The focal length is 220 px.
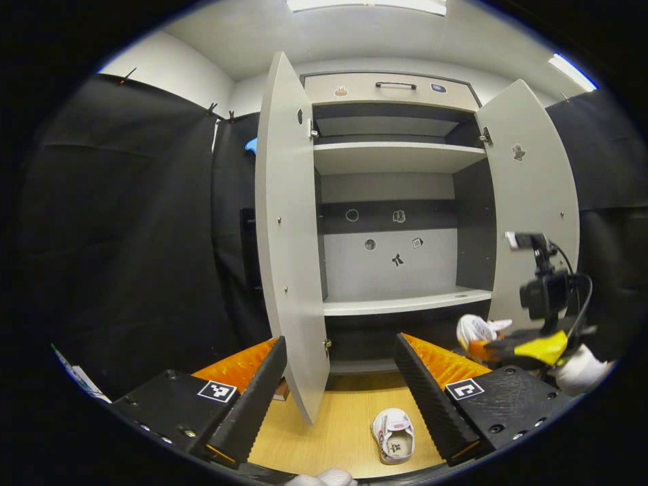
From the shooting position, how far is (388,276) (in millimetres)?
676

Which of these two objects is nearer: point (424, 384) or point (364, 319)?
point (424, 384)

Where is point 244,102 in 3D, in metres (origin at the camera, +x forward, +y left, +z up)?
(1.205, 0.626, 1.187)

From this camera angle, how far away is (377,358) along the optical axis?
49.4 centimetres

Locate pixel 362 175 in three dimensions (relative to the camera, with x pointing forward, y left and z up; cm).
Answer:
(66.2, -12.3, 25.2)

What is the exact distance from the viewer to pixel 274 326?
0.220m

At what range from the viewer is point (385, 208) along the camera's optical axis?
26.07 inches

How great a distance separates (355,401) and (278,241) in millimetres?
536

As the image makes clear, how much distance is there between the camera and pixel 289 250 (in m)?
0.280

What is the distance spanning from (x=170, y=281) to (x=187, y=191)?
1.356 ft

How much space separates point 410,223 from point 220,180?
85.2cm

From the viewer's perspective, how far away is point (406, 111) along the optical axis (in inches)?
17.60

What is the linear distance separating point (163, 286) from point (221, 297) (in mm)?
310

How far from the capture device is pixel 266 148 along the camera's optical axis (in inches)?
8.31

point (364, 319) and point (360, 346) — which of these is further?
point (364, 319)

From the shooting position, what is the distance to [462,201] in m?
0.589

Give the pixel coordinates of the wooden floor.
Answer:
(347, 432)

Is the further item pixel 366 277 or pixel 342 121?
pixel 366 277
